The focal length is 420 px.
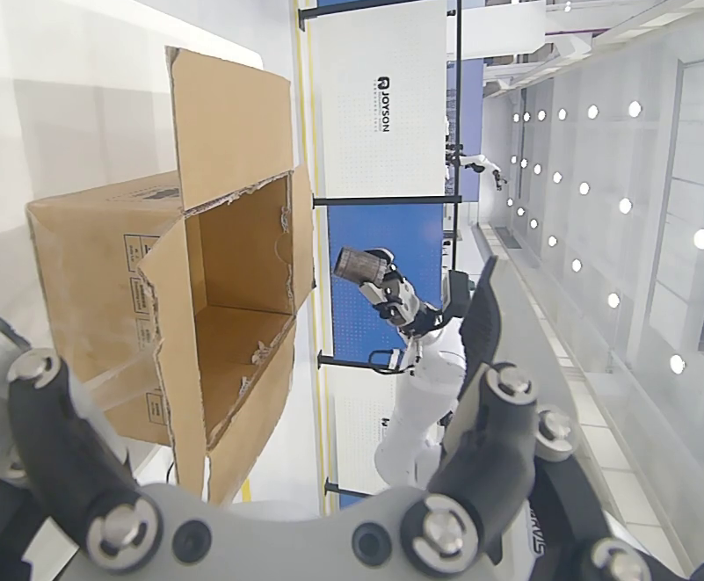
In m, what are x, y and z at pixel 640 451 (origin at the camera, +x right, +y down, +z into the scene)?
(3.560, 1.981, 5.822)

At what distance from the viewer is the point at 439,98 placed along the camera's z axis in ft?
9.839

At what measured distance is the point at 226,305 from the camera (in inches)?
26.61

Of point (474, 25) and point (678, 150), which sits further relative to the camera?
point (678, 150)

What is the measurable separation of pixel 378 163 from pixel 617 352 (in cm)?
491.9

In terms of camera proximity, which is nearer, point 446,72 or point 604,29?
point 446,72

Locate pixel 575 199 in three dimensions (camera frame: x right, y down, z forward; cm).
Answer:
(343.5, -140.8, 688.4)

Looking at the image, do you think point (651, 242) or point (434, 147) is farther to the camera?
point (651, 242)

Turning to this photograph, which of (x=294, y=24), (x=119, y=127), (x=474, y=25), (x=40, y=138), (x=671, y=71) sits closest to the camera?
(x=40, y=138)

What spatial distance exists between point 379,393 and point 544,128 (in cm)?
537.5

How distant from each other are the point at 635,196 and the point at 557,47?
2150 millimetres

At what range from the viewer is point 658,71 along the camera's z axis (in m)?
5.111

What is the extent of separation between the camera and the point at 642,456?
577.8cm

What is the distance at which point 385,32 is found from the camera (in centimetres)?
290.1

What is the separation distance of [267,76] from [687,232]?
6.023 meters

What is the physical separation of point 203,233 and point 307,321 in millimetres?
3028

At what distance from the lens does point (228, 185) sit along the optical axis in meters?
0.368

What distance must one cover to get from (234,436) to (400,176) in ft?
9.931

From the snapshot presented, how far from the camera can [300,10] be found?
115.14 inches

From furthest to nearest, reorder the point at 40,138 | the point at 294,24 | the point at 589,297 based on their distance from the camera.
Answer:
the point at 589,297 → the point at 294,24 → the point at 40,138

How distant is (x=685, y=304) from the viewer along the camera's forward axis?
17.026 feet

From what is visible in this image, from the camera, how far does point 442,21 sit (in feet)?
9.236

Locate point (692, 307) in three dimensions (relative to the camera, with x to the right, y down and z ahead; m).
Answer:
(3.744, 0.175, 5.099)
